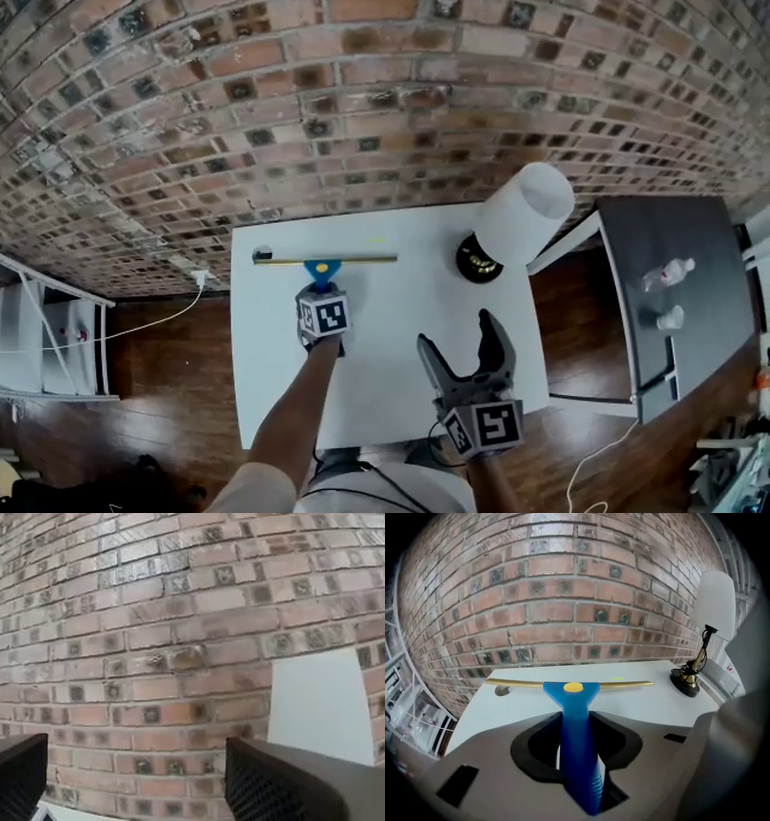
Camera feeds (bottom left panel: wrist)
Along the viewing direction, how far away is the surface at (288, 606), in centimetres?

~47.2 cm

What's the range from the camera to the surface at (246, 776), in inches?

~3.2 in

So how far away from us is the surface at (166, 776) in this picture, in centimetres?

~47.3 cm

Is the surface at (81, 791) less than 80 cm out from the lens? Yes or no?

Yes

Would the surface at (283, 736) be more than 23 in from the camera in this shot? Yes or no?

No

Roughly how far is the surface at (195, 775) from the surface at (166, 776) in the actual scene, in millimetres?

~70 mm

